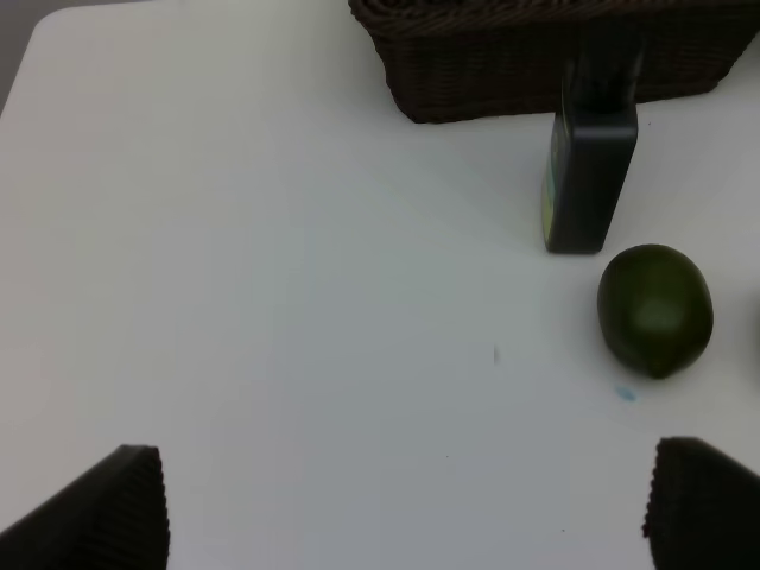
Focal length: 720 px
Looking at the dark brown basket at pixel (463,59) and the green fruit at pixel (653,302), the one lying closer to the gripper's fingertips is the green fruit.
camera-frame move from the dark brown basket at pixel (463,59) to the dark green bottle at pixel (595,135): 2 inches to the right, 3 inches down and 4 inches back
